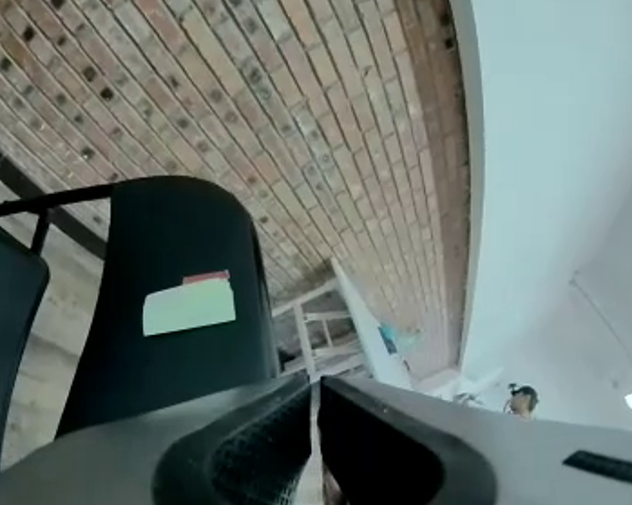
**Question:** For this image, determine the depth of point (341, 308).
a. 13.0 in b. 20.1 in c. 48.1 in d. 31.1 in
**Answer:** c.

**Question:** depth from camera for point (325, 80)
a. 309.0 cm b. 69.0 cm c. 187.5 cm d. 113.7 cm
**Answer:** b.

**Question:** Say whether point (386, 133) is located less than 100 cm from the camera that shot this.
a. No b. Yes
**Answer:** b.

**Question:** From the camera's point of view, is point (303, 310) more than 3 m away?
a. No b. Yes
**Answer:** a.

